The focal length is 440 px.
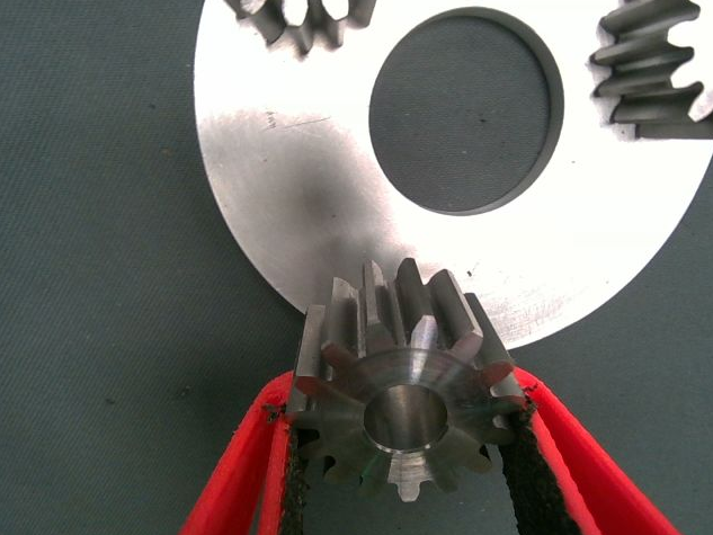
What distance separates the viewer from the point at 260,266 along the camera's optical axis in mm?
127

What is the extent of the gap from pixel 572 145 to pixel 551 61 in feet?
0.08

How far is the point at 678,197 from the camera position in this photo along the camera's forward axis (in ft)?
0.41

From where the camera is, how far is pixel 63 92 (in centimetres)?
11.8

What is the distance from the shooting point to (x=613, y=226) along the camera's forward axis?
12.6 centimetres

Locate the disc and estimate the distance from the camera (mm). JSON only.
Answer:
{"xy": [302, 201], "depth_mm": 122}

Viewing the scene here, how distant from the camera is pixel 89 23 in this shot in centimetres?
11.4

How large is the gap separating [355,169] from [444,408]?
0.07 meters

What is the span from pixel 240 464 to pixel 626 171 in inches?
4.86

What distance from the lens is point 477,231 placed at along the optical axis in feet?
0.41

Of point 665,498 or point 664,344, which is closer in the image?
point 664,344

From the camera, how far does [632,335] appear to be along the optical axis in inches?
5.74

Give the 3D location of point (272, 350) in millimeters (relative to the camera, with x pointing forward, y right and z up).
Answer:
(141, -27, -27)

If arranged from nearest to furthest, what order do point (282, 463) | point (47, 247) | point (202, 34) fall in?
point (282, 463) < point (202, 34) < point (47, 247)

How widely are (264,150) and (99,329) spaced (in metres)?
0.08

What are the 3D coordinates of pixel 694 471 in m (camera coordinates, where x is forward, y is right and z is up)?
(0.167, 0.134, -0.081)

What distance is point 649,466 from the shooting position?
6.47 inches
